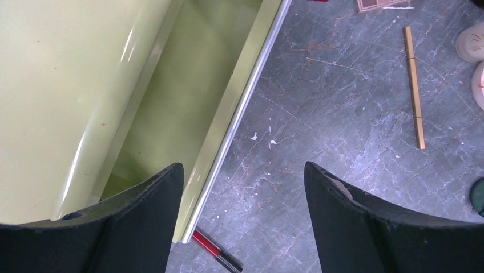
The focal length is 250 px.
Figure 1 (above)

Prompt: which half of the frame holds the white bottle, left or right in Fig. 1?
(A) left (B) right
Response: (B)

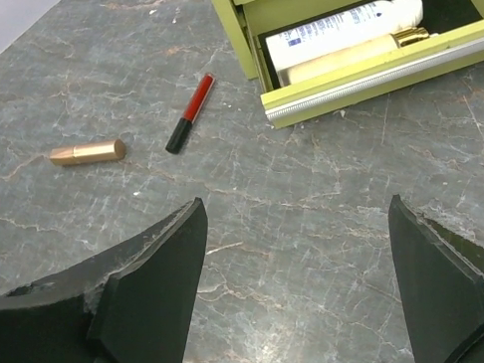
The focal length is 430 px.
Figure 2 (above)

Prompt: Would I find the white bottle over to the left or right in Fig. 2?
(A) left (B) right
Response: (B)

